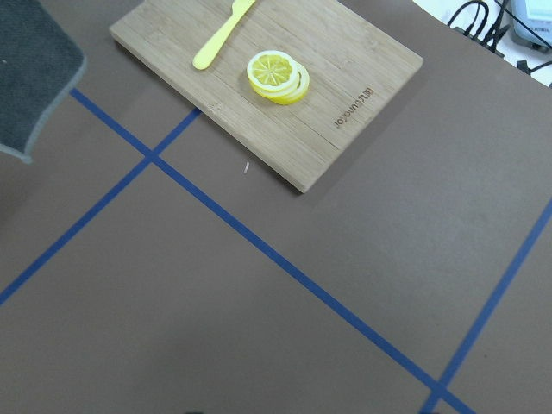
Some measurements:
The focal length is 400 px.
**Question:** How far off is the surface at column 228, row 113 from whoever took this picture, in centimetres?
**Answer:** 46.9

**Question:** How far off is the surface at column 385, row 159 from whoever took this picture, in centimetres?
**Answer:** 47.1

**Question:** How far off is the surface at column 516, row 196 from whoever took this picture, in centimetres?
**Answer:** 46.0

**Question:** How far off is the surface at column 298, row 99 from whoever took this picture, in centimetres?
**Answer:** 47.3

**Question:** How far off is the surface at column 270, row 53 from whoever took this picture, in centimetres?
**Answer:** 47.8

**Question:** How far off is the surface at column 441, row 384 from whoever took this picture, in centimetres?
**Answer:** 39.0

